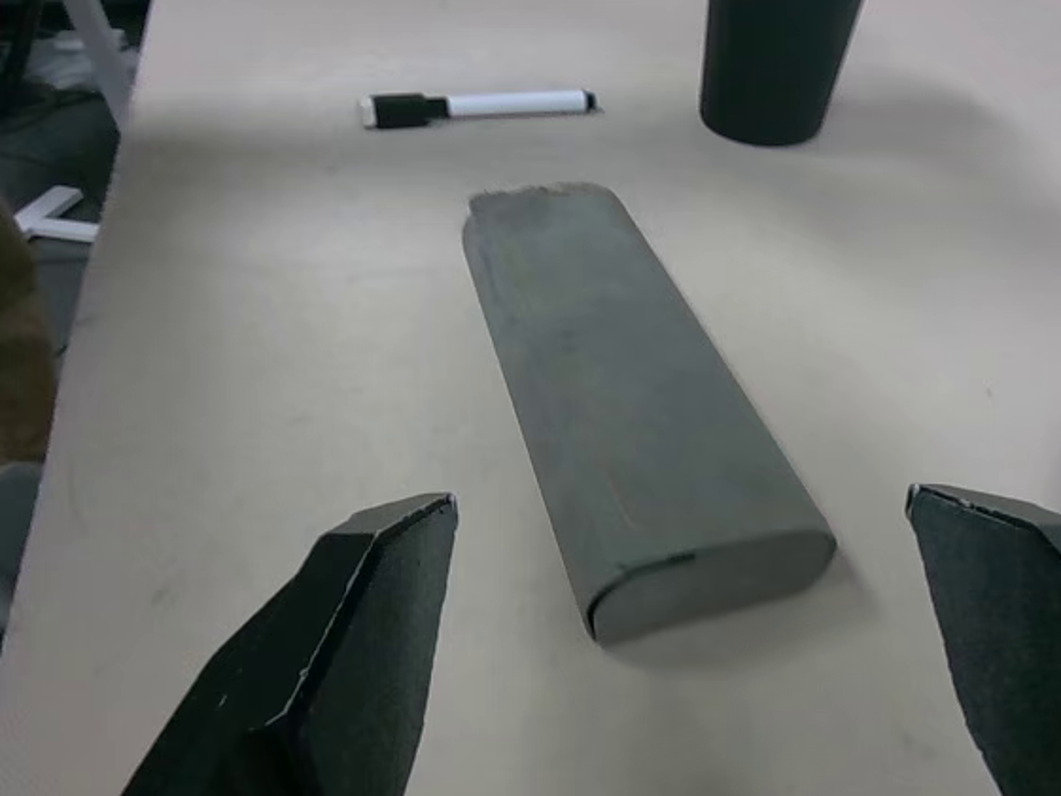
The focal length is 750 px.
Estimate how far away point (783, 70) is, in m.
0.30
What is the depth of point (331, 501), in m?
0.18
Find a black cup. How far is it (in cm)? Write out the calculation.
Pixel: (776, 57)
Edges: (705, 56), (840, 68)
Size in the image = sqrt((840 - 705)^2 + (68 - 56)^2) = 136 px
True size ≈ 5.7 cm
Distance = focal length * true size / size in the image = 750 * 5.7 / 136 = 31.4 cm
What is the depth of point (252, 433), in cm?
19.7
